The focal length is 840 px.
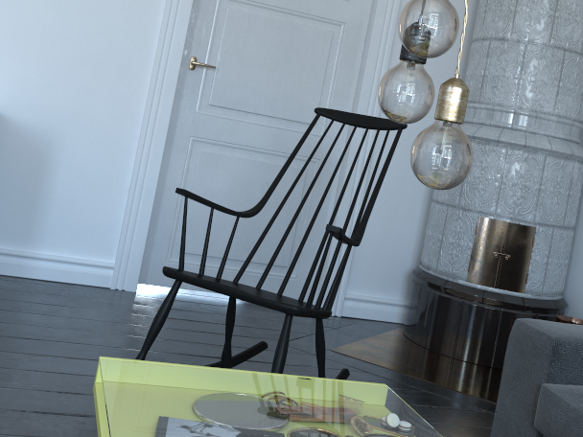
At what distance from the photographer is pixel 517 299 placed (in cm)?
390

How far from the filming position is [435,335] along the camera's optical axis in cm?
402

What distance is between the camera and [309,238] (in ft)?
14.4

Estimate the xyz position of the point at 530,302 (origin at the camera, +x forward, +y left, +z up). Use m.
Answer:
(3.90, -1.10, -0.38)

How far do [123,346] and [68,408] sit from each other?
2.31 feet

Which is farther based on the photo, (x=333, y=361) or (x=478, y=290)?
(x=478, y=290)

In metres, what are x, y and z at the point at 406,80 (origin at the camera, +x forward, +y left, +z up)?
(1.05, -0.14, 0.17)

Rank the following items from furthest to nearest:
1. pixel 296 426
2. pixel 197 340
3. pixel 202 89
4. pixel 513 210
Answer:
pixel 296 426 > pixel 202 89 > pixel 513 210 > pixel 197 340

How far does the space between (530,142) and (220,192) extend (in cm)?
152

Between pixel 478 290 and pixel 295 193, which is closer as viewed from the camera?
pixel 478 290

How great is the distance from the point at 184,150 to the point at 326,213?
2.64 ft

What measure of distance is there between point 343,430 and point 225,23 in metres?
6.70

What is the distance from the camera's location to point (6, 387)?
259cm

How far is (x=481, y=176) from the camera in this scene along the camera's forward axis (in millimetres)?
3912

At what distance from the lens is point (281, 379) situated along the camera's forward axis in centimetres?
947

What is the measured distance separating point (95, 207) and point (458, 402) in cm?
188

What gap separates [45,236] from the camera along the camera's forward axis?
400 cm

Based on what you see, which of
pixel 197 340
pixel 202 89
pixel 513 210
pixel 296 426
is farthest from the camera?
pixel 296 426

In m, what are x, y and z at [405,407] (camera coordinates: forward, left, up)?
(10.45, -1.37, -2.25)

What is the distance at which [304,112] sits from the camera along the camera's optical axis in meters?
4.29

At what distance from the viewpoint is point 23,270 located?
398 cm

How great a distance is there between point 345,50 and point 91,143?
1.35 m

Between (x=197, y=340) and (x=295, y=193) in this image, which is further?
(x=295, y=193)
